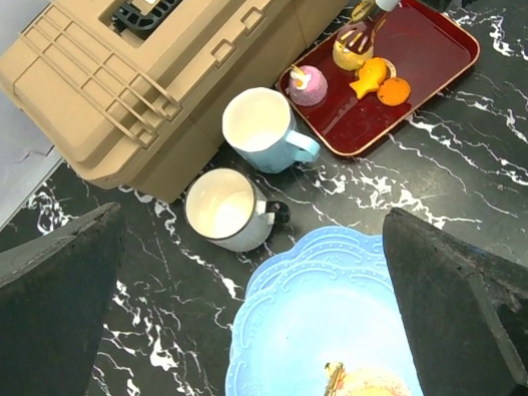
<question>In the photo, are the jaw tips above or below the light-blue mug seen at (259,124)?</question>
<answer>Below.</answer>
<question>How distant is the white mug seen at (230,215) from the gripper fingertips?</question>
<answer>13.7 in.</answer>
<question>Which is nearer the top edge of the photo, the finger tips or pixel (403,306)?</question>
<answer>The finger tips.</answer>
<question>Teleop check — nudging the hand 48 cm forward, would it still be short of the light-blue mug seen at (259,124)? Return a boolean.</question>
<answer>False</answer>
